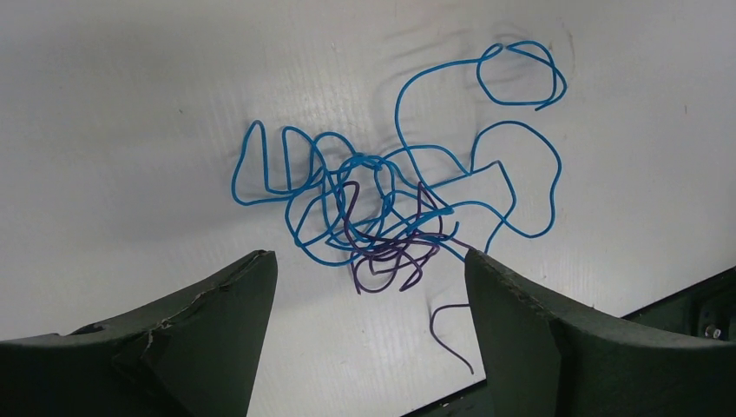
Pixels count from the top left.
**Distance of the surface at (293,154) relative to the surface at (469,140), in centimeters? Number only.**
10.9

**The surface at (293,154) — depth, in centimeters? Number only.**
20.4

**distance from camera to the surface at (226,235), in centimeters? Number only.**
20.5

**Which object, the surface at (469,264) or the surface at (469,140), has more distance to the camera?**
surface at (469,140)

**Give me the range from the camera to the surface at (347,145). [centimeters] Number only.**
21.2

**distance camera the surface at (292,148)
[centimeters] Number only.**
20.4

